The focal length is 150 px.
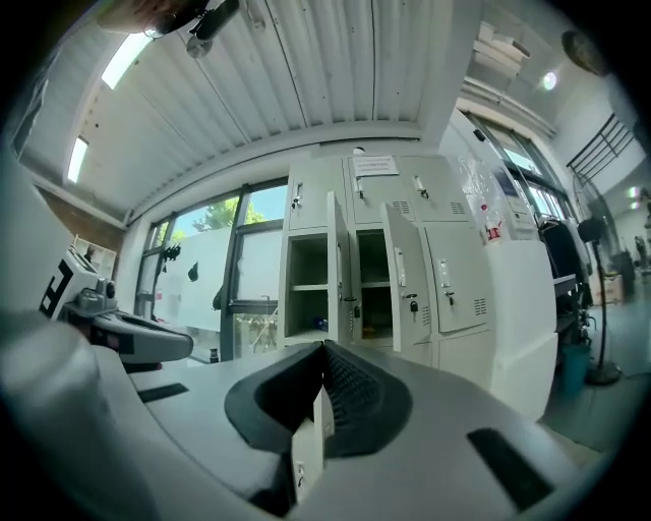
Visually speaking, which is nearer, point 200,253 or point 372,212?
point 372,212

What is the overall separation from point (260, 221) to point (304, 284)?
125.5 centimetres

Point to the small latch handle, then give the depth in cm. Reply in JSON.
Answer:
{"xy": [446, 266], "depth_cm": 51.8}

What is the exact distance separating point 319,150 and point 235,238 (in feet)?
4.327

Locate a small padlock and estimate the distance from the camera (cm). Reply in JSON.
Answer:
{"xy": [450, 301], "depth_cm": 47.9}

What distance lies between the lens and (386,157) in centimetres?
70.0

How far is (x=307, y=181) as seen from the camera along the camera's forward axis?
2.383 feet

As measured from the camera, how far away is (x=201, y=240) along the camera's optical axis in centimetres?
173.7

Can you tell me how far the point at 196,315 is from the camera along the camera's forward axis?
146.0 cm

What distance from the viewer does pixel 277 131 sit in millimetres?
1413

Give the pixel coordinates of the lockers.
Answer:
[381, 264]

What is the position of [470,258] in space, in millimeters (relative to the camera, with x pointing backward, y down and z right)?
(-506, -19, 599)

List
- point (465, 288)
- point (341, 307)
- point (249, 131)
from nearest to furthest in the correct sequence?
point (341, 307) → point (465, 288) → point (249, 131)

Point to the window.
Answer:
[239, 253]

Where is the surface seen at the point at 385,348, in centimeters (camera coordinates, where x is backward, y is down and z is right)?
(-48.3, 29.9, 20.4)

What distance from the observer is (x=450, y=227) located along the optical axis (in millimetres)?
555

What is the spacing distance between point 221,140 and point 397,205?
216.0 cm

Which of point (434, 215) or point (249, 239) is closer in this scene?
point (434, 215)

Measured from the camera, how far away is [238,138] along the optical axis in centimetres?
139.7

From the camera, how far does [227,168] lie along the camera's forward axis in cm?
157.3

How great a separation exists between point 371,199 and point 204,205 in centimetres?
249.9
